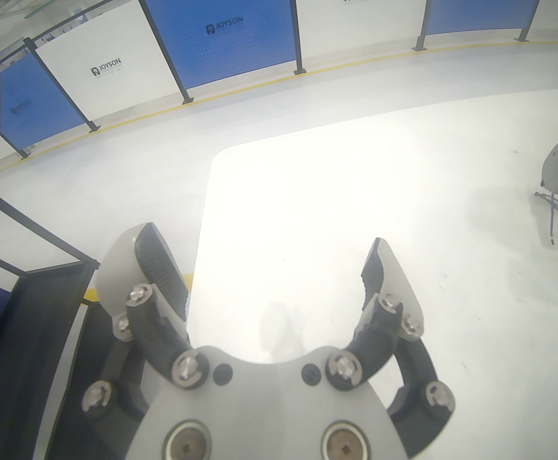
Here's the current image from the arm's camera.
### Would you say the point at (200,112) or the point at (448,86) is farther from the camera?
The point at (200,112)

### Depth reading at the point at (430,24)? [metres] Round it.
2.2 meters

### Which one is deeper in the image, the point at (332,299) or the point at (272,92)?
The point at (272,92)

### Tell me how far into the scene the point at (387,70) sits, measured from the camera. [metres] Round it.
2.2 meters

